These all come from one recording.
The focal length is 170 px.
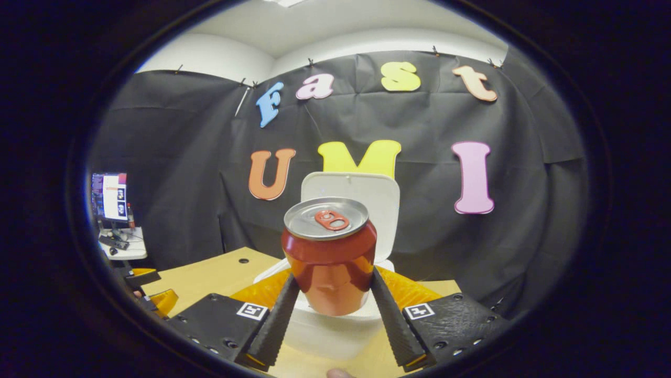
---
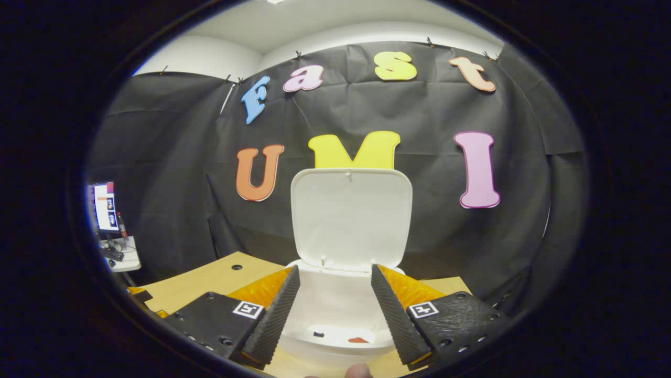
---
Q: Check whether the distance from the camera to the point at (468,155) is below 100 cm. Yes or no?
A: yes
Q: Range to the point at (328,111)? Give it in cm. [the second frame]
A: 61.1 cm
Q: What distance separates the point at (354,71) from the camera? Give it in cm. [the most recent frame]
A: 56.8 cm
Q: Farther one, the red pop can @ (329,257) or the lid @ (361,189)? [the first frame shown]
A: the lid
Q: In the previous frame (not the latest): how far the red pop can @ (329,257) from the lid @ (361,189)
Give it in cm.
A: 23.0 cm
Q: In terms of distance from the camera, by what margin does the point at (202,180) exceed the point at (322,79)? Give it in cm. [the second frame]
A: 18.3 cm
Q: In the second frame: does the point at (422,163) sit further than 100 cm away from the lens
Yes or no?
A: no
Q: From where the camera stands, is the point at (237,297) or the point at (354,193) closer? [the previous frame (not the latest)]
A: the point at (237,297)
